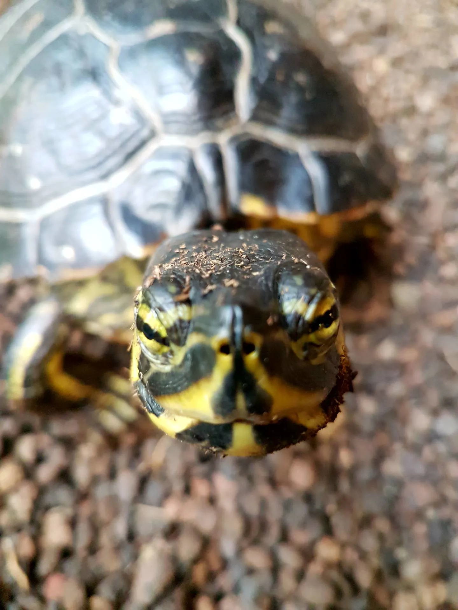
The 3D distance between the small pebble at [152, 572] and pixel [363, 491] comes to 43 mm.
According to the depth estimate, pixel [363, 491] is 124 mm from the camera.
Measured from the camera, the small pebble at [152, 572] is 113 mm away.
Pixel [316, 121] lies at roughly 131 mm from the camera.
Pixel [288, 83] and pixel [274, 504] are 85 mm apart.
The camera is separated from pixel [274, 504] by 122 mm.
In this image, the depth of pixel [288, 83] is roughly 130 mm.
